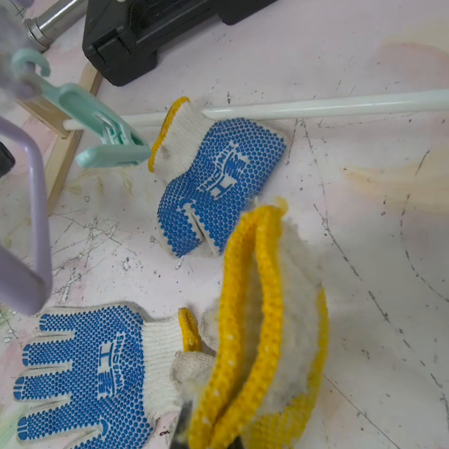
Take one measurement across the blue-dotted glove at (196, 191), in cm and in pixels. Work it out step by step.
Actual size ~ 12.0 cm
Edges: (168, 248), (233, 119)
Apparent size = sqrt((233 - 168)**2 + (248 - 119)**2) = 144 px
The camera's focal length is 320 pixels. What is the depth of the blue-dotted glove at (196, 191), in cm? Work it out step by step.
Depth = focal length * actual size / apparent size = 320 * 12.0 / 144 = 26.7 cm
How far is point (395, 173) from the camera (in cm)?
22.8
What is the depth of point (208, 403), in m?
0.072
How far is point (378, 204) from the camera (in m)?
0.227
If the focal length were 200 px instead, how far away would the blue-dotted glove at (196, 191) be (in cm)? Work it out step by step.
Depth = focal length * actual size / apparent size = 200 * 12.0 / 144 = 16.7 cm
